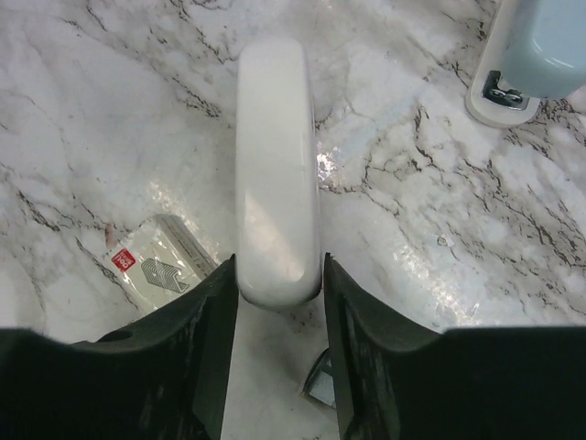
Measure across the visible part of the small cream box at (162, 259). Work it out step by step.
Real size ≈ 3.7 cm
Opposite edges: (126, 288), (191, 236)
Apparent size = √((191 - 126)² + (288 - 236)²) = 83 px
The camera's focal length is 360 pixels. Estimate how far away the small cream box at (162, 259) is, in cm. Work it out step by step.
Depth = focal length · real size / apparent size = 360 · 3.7 / 83 = 16.0 cm
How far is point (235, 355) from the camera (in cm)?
17.2
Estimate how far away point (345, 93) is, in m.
0.171
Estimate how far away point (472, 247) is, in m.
0.164
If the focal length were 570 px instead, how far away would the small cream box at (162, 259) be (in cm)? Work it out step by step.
Depth = focal length · real size / apparent size = 570 · 3.7 / 83 = 25.4 cm
